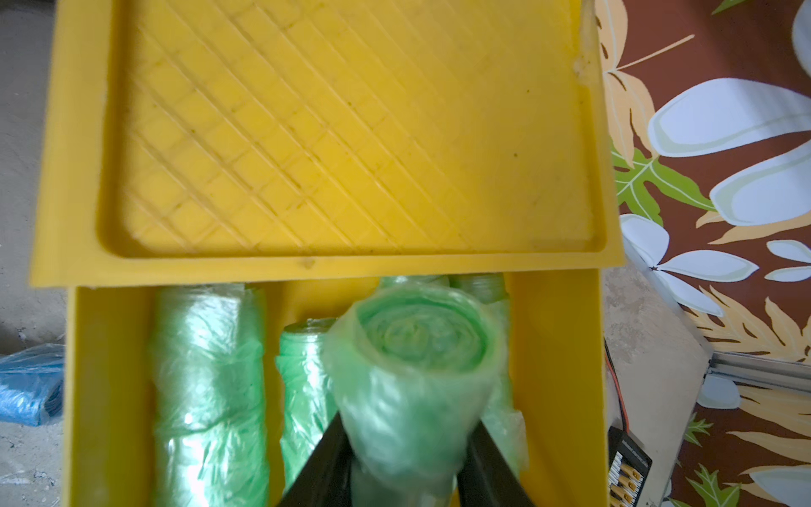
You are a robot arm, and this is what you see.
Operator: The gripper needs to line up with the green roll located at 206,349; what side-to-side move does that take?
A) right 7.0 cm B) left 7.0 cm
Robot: B
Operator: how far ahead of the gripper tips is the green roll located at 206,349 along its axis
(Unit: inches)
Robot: 0.5 in
